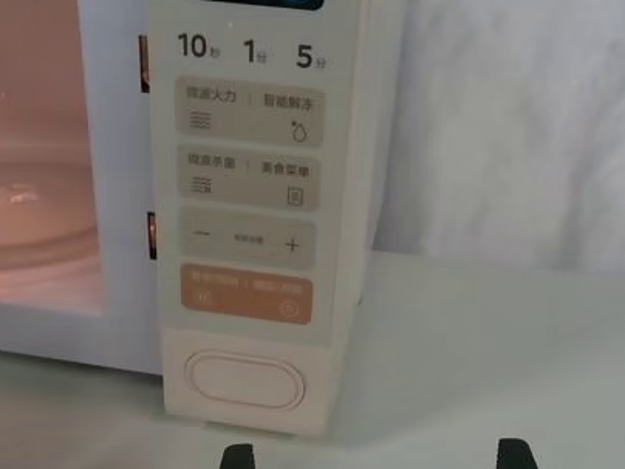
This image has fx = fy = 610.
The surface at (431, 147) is 3 inches above the table.
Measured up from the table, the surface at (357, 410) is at 0 inches.
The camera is 9 inches above the table.
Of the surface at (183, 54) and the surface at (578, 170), the surface at (578, 170) is lower.
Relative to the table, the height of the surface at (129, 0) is 8 inches.
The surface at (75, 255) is 2 inches above the table.
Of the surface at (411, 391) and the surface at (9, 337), the surface at (411, 391) is lower.
